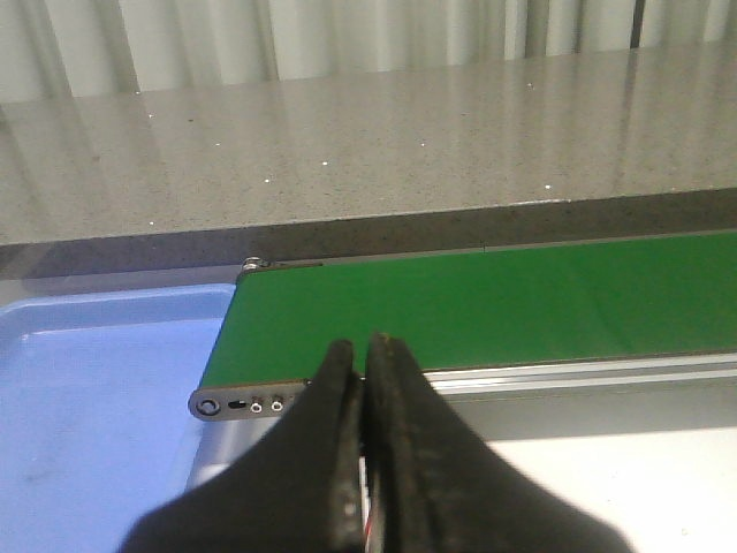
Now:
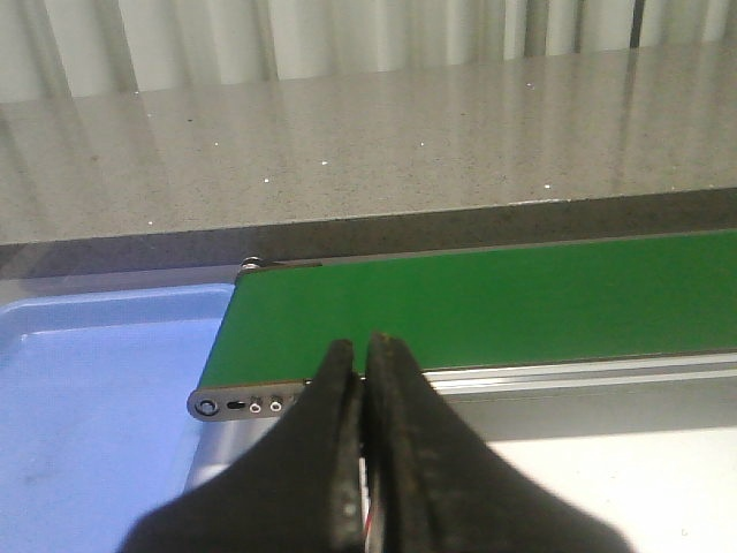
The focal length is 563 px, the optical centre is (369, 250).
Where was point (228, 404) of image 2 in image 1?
[229, 404]
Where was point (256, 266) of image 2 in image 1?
[256, 266]
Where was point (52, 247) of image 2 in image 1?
[53, 247]
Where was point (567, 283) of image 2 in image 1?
[567, 284]
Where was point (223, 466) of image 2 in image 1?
[224, 465]
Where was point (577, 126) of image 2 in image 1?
[577, 126]
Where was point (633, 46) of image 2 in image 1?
[634, 47]
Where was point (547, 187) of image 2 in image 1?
[548, 187]
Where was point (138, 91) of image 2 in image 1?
[139, 91]
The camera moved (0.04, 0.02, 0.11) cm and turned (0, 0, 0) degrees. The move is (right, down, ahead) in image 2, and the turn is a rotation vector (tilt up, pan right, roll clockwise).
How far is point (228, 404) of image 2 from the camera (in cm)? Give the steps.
Same point in image 1: (229, 404)
Lens distortion: small
With the camera's turn undone = (229, 404) rotated by (0, 0, 0) degrees = (229, 404)
Shift in x = 229 - 228 = 1 px, too small to triangulate
Depth by eye ≈ 38.3 cm
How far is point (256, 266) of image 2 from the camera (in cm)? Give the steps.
Same point in image 1: (256, 266)
Lens distortion: small
With the camera's turn undone = (256, 266) rotated by (0, 0, 0) degrees = (256, 266)
Shift in x = 256 - 256 = 0 px, too small to triangulate
Depth by eye ≈ 52.2 cm
